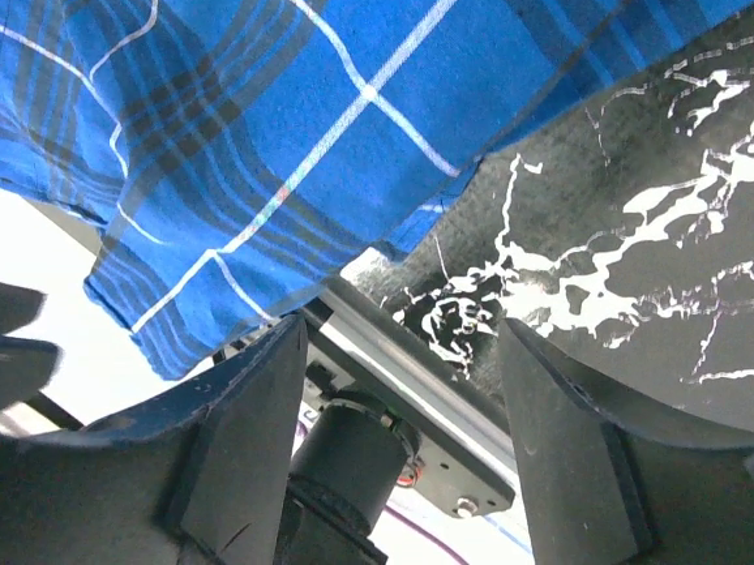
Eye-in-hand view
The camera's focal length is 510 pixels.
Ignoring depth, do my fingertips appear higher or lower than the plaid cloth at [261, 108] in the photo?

Lower.

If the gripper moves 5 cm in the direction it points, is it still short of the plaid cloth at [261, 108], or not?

Yes.

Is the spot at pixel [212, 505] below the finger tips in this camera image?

Yes.

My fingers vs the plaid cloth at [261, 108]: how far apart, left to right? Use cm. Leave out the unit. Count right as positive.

-5.0

